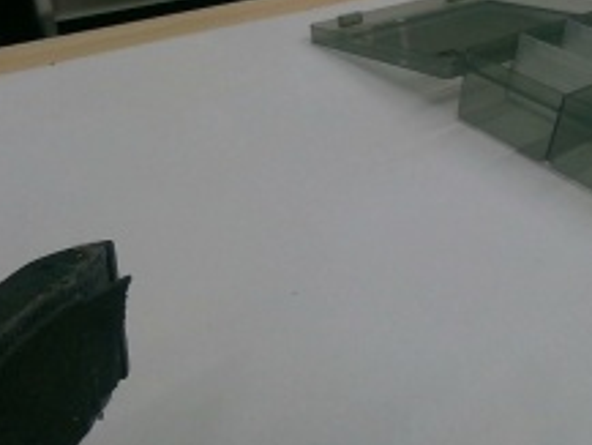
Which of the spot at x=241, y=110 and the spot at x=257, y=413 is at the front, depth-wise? The spot at x=257, y=413.
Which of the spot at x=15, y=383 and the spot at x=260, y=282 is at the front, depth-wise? The spot at x=15, y=383.
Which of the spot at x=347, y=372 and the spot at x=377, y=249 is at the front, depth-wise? The spot at x=347, y=372.
